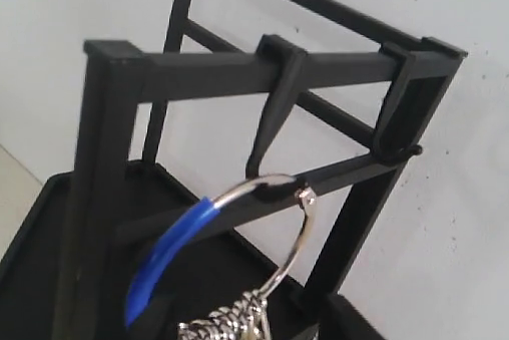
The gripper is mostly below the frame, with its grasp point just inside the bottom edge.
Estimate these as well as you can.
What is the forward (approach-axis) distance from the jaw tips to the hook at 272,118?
0.064 meters
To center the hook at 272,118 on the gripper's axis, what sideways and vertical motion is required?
0.007 meters to the right, 0.039 meters up
